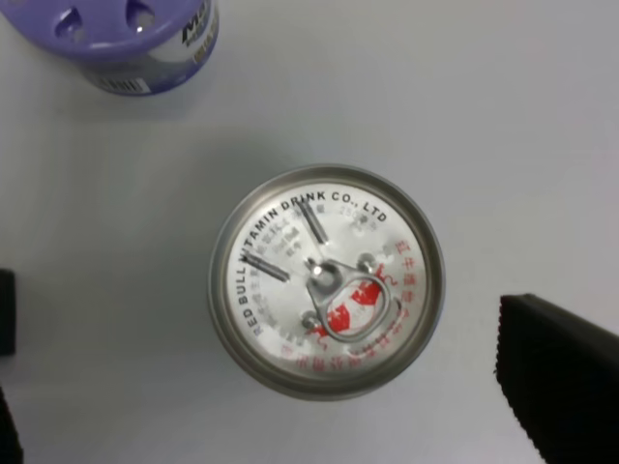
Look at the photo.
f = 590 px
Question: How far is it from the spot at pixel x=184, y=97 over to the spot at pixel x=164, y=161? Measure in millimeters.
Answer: 28

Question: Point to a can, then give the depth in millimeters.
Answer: x=326, y=280, 146 millimeters

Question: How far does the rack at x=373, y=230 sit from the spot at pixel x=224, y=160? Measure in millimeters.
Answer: not visible

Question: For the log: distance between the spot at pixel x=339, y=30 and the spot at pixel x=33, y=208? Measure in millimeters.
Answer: 141

